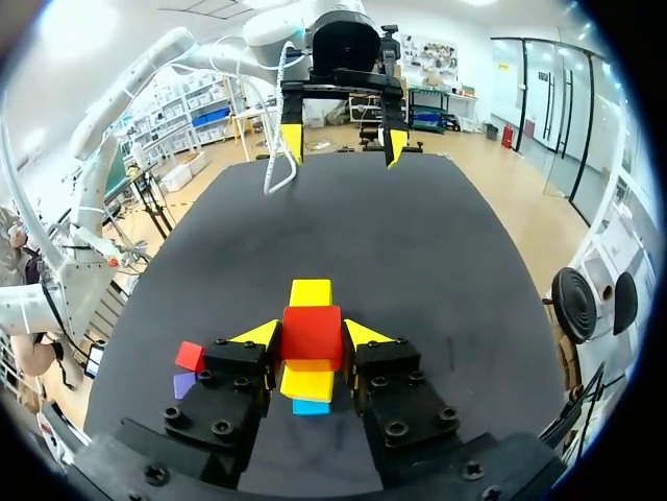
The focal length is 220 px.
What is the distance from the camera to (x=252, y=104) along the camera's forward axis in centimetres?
347.1

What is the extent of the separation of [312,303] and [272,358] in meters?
0.08

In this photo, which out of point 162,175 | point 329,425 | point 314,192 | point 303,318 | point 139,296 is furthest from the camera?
point 162,175

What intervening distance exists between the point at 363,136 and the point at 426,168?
103.81 inches

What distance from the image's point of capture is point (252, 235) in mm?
363

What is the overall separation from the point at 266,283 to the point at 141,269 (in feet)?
6.09

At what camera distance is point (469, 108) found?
3.06 metres

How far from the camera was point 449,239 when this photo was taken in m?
0.30

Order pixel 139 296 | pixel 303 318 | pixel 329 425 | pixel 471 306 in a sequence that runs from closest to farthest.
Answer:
pixel 303 318
pixel 329 425
pixel 471 306
pixel 139 296

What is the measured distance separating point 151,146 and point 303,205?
2888mm

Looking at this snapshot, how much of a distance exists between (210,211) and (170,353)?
31.8 centimetres

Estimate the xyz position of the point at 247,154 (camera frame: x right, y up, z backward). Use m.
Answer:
(-0.758, 0.929, -2.132)

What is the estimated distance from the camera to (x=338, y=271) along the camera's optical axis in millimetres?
289

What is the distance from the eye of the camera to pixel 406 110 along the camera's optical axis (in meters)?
3.05

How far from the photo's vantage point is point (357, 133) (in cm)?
313.7

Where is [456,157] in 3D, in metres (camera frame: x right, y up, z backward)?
(1.807, 1.117, -2.318)

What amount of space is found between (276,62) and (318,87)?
200mm

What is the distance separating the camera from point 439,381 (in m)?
0.17

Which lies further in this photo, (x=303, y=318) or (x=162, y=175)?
(x=162, y=175)

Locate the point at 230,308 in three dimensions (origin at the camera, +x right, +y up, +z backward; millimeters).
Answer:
(-115, -86, -263)

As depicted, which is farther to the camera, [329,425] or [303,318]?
[329,425]

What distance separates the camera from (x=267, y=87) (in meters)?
3.23

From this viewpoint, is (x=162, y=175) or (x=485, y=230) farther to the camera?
(x=162, y=175)
